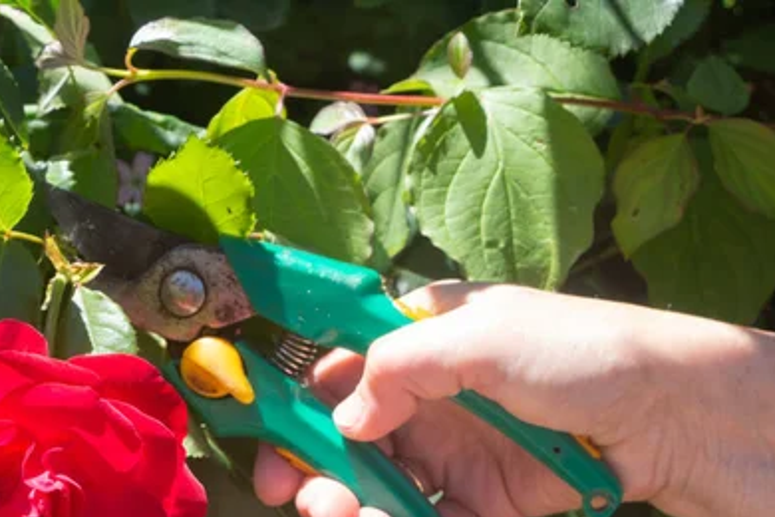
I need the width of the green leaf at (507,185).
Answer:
I'd put it at 6.1 cm.
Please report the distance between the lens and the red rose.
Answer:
That's 48.2 cm.
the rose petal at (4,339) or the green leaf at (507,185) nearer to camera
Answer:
The rose petal is closer to the camera.
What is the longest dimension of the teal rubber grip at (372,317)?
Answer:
It comes to about 14.3 cm.
